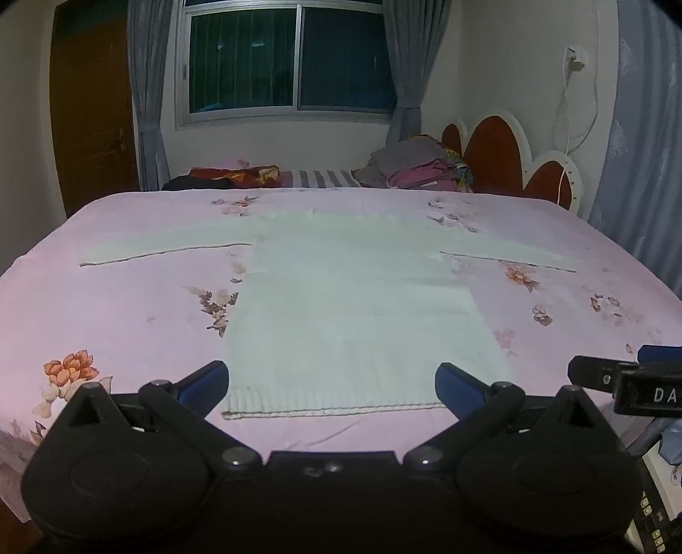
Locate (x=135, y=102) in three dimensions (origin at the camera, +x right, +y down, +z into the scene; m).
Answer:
(-1.380, -1.299, 1.583)

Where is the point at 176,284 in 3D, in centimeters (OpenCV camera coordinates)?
(-26.7, -0.9, 48.8)

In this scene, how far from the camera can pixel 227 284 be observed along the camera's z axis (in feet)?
1.63

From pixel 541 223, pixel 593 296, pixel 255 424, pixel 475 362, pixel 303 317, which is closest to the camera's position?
pixel 255 424

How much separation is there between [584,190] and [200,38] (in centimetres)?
255.4

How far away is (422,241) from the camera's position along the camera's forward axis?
2.189ft

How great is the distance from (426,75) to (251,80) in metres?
1.28

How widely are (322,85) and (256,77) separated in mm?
493

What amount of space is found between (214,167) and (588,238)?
90.23 inches

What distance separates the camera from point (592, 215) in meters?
0.93

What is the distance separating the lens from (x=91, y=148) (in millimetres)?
1745

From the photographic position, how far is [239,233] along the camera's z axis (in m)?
0.65

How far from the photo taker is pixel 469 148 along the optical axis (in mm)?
1811

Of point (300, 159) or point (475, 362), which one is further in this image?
point (300, 159)

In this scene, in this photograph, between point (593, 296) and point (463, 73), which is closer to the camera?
point (593, 296)

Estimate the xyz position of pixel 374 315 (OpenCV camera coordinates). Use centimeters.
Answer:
(5.7, 3.7, 45.2)

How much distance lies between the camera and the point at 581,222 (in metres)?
0.90

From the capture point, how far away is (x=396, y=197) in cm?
91.5

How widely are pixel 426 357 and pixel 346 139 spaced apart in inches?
85.20

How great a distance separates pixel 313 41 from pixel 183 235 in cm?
202.5

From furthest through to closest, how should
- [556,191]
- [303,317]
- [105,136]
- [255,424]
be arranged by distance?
1. [105,136]
2. [556,191]
3. [303,317]
4. [255,424]

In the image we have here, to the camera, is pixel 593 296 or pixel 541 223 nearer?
pixel 593 296

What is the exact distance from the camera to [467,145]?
183.5 centimetres
